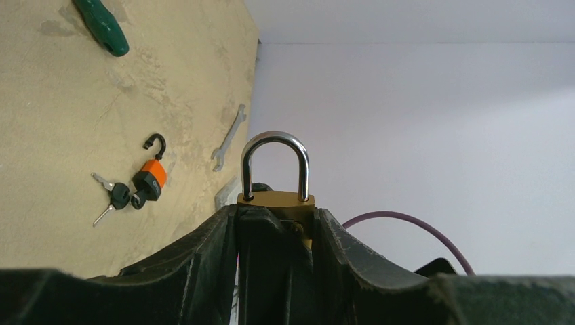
Along the camera's left-right direction, which way would the brass padlock have to move to get farther from the black-headed key at 119,189: left or right?
Right.
If this photo were rotated 180 degrees, which side of the brass padlock would the hook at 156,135 be on: right or left?
Right.
If the gripper sweeps from the far right of the camera view to the far left, does it pass the hook after or before passing its current position?
After.
If this photo were printed on thin paper and viewed from the front, which side would the green handle be on, right or left?
Left.
Which vertical line of a 3x3 composition grid lies farther from the green handle: left or right?
Right.
